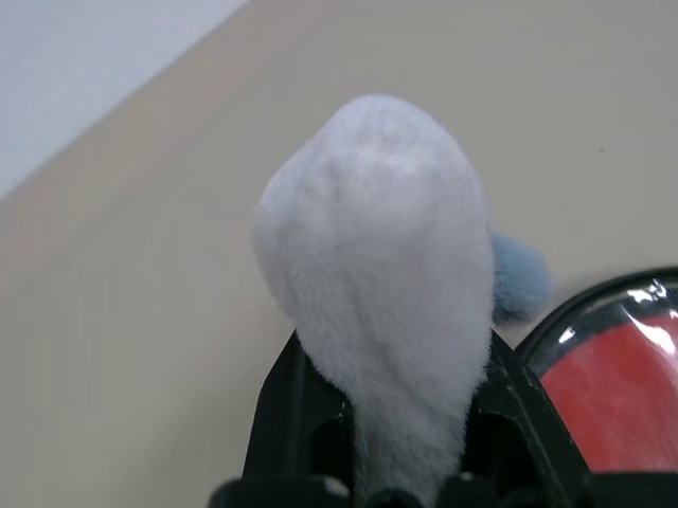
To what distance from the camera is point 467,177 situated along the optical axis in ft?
0.22

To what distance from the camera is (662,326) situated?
0.16 metres

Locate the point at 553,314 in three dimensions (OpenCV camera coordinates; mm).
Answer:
(87, 24, 169)

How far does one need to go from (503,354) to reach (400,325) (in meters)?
0.02

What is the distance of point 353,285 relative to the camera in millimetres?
61

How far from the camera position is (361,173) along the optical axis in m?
0.06

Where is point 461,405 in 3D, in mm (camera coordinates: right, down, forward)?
(18, 22, 62)

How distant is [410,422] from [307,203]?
0.04 meters

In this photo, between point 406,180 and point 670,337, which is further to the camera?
point 670,337

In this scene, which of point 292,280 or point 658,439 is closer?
point 292,280

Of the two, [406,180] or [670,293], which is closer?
[406,180]

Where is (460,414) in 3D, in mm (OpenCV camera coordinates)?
(18, 24, 62)

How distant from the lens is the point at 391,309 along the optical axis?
0.06m

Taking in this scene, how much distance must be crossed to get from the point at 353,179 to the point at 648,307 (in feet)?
0.52

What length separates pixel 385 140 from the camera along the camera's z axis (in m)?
0.07

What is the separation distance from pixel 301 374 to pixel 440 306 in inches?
0.92

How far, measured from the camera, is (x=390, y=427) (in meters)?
0.06

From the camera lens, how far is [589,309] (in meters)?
0.17

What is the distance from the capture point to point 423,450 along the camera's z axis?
0.06 metres

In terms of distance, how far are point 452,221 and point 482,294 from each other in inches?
0.52
